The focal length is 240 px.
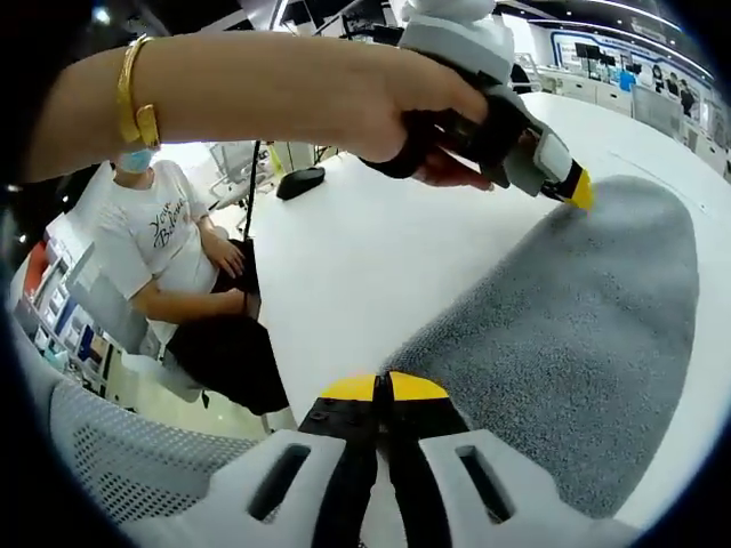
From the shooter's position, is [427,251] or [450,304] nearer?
[450,304]

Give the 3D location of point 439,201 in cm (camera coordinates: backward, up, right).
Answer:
(-26.5, 7.7, 7.2)

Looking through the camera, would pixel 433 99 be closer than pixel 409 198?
Yes

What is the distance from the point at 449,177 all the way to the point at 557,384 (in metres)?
0.153

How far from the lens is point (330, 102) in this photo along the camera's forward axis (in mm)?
80

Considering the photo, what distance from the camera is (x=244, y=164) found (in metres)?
2.274

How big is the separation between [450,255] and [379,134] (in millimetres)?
131

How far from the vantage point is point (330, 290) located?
21.9 centimetres

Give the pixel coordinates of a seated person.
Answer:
(171, 263)

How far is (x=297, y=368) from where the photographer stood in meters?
0.170

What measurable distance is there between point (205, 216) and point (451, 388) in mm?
917

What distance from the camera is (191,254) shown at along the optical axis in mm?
534

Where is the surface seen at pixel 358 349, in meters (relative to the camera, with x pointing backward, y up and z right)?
(-0.168, -0.060, -0.013)

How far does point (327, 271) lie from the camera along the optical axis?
0.239 m

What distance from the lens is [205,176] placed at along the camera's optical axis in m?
2.949

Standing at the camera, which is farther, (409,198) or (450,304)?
(409,198)

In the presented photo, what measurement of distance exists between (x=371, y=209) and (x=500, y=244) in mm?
162

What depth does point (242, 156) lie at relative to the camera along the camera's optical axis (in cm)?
222.6
